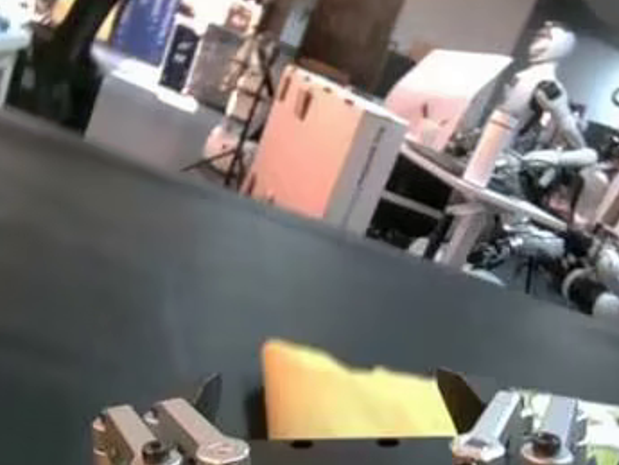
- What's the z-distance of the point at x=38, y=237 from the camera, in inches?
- Approximately 13.5 in.
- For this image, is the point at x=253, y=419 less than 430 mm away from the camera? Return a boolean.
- True
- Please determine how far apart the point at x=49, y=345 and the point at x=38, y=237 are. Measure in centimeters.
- They're about 10.7 cm apart.
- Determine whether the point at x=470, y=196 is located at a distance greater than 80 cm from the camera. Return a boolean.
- True
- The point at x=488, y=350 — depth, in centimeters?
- About 46.8 cm from the camera.
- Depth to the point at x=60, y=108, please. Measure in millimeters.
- The camera is 1773 mm from the point at x=60, y=108.
